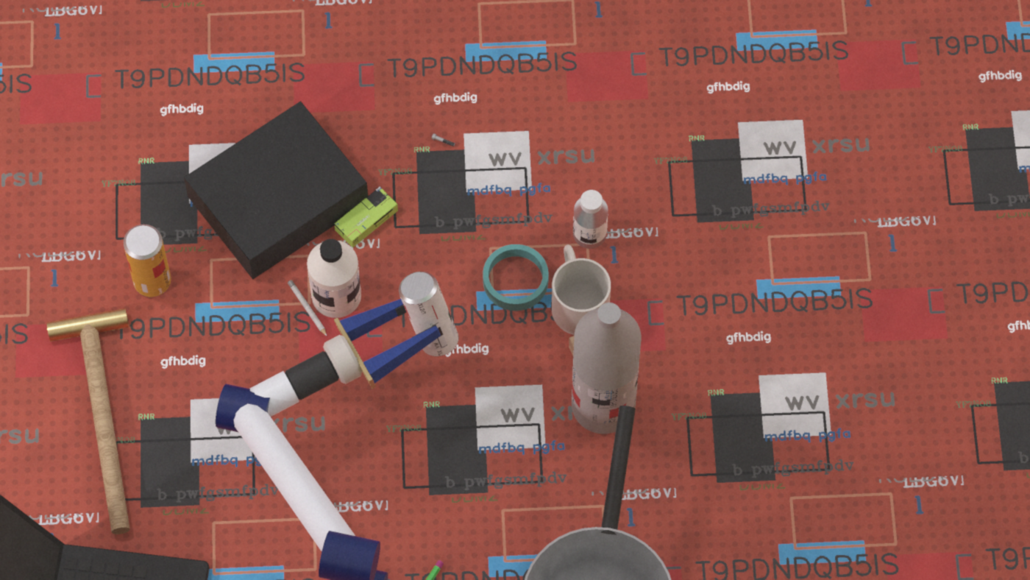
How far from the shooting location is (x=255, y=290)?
15.272 ft

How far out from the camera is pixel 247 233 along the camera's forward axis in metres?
4.618

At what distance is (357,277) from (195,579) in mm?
470

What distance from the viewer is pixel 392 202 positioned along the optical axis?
184.43 inches

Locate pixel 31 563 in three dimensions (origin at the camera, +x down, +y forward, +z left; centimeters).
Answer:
(36.1, 440.6, 64.0)

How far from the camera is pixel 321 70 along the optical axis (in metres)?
4.797

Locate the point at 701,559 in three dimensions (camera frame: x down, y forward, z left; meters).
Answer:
(0.363, 4.493, -0.252)

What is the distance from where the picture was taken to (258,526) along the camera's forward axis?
451.2 centimetres

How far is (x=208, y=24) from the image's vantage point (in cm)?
482.7

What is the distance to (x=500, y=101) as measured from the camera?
4776 millimetres

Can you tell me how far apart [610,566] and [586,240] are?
1.557 ft

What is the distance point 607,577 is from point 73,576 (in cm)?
71.7

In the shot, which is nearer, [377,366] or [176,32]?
[377,366]

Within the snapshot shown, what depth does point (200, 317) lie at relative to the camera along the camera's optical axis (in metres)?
4.638

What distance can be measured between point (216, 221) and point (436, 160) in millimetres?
332

